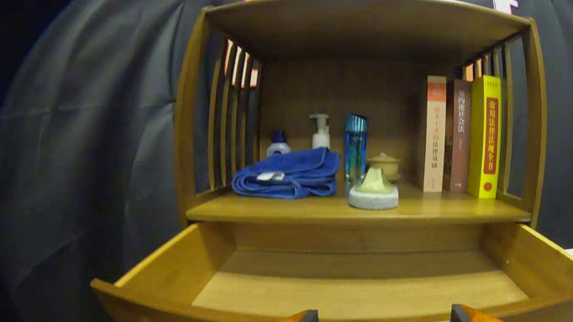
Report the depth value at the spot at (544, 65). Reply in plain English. Looking through the camera, the spot at (544, 65) is about 66.6 centimeters away.
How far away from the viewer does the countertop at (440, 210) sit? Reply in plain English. The countertop at (440, 210) has a depth from the camera of 34.6 centimeters.
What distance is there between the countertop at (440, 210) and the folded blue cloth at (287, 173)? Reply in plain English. The segment joining the countertop at (440, 210) and the folded blue cloth at (287, 173) has a length of 27.1 centimeters.
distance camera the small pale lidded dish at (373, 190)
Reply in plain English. The camera depth at the small pale lidded dish at (373, 190) is 38.2 centimeters.
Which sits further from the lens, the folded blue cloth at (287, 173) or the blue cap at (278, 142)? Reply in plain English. Between the blue cap at (278, 142) and the folded blue cloth at (287, 173), the more distant from the lens is the blue cap.
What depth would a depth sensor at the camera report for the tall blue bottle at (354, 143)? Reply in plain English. The camera depth at the tall blue bottle at (354, 143) is 63.9 centimeters.
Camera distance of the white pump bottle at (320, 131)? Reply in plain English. The distance from the camera to the white pump bottle at (320, 131) is 68.0 centimeters.
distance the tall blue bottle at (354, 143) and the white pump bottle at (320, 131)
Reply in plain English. Between the tall blue bottle at (354, 143) and the white pump bottle at (320, 131), the distance is 9.6 centimeters.
